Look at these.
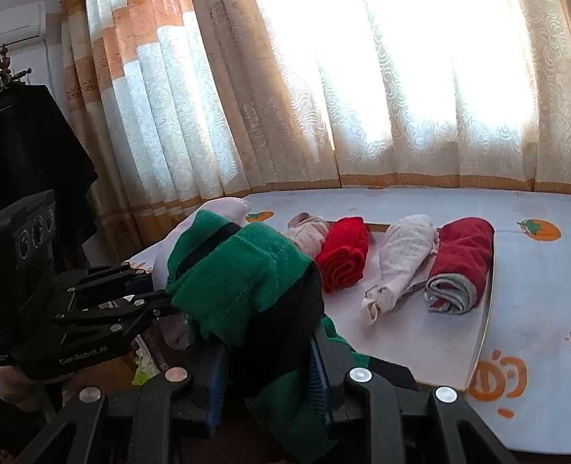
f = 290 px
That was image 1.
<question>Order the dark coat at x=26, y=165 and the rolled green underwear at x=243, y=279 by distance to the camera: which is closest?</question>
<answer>The rolled green underwear</answer>
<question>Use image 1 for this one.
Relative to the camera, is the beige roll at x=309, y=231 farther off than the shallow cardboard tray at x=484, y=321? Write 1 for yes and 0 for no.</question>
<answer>1</answer>
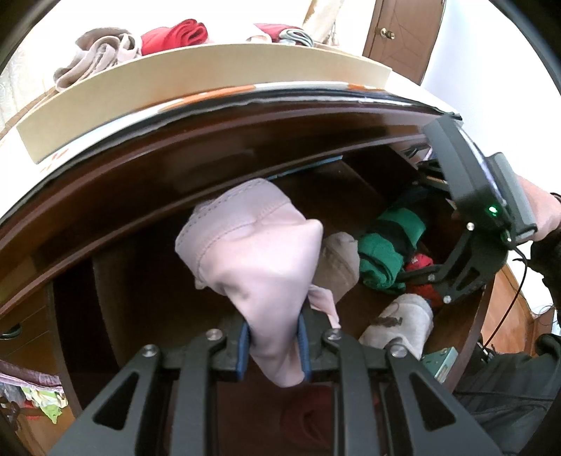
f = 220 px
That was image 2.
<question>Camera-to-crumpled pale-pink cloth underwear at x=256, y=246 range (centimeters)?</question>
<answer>9.1 cm</answer>
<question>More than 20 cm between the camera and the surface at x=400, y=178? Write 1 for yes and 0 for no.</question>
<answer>1</answer>
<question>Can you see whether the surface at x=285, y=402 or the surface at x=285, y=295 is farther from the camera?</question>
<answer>The surface at x=285, y=402</answer>
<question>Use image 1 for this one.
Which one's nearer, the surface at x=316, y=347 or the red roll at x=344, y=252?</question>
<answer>The surface at x=316, y=347</answer>
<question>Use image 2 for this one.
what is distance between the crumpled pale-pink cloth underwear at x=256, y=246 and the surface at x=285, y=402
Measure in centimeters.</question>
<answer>13.7 cm</answer>
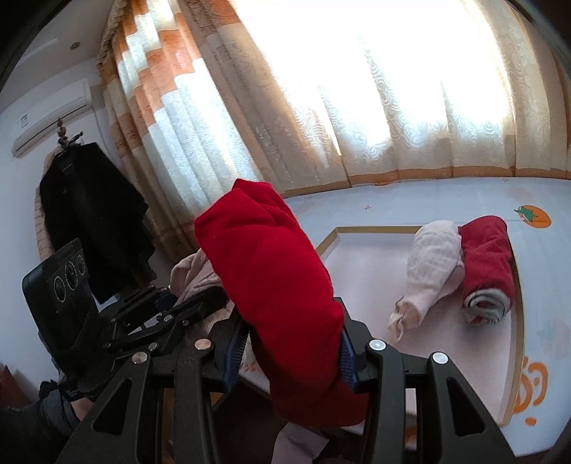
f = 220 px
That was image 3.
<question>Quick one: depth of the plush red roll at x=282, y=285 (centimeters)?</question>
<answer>8.8 cm</answer>
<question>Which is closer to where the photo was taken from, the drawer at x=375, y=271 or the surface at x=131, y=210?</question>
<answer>The drawer at x=375, y=271</answer>
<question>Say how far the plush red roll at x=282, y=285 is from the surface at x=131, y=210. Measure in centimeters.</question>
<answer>125.3 cm</answer>
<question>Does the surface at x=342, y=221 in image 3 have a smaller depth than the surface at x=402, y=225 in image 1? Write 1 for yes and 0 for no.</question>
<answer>0</answer>
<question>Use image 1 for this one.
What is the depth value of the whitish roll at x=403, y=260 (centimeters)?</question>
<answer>29.4 cm</answer>
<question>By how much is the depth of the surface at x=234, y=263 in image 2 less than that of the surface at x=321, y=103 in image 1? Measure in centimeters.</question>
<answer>58.5 cm</answer>
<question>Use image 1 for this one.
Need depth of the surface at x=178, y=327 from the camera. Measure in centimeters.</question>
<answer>17.4 cm</answer>
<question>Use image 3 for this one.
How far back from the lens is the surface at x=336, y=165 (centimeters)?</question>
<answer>59.6 cm</answer>
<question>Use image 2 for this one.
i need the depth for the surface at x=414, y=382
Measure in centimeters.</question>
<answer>4.8 cm</answer>
